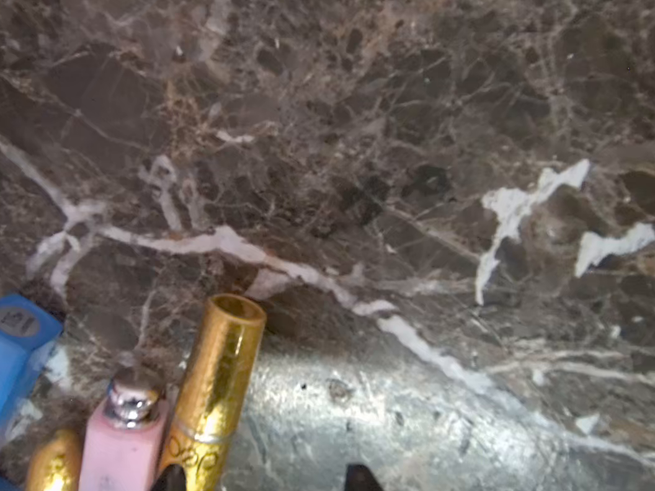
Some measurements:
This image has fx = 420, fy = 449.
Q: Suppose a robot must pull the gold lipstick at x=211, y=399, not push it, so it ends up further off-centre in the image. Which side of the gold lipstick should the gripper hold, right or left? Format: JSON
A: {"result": "left"}
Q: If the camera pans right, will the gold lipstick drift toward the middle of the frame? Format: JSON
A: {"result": "no"}
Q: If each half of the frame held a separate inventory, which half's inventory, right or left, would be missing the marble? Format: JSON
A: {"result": "right"}
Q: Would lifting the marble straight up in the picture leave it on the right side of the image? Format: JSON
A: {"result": "no"}
